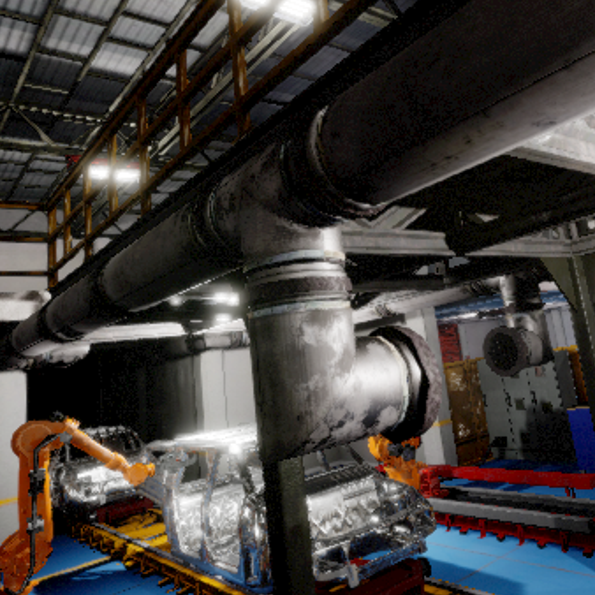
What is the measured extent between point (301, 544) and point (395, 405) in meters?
1.35

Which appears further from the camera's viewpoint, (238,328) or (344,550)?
(238,328)

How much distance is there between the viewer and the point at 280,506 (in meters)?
3.58

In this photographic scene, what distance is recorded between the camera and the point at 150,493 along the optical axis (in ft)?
28.7

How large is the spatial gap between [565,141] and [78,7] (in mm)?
10011

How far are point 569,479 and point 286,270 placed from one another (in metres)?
6.91

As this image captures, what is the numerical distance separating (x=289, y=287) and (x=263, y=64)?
10893mm

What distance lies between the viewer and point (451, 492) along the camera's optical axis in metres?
9.46

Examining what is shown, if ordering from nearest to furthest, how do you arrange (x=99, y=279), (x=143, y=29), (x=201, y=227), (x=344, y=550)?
(x=201, y=227)
(x=99, y=279)
(x=344, y=550)
(x=143, y=29)

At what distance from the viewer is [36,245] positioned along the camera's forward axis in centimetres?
2033

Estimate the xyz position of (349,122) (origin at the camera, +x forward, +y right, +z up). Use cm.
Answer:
(203, 20, 66)

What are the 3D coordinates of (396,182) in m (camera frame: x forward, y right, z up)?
(2.07, 0.38, 0.44)

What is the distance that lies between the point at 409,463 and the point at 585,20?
358 inches

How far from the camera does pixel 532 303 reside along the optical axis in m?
6.72

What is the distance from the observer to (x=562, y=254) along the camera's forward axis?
5803 millimetres

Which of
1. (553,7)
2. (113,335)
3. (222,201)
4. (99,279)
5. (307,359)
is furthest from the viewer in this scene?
(113,335)

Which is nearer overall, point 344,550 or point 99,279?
point 99,279

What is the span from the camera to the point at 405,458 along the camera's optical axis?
9.62 m

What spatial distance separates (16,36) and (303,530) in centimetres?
1077

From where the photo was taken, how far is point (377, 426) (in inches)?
108

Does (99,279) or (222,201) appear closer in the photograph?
(222,201)

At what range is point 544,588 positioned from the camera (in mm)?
6031

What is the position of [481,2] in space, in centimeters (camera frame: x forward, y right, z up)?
(153, 55, 89)
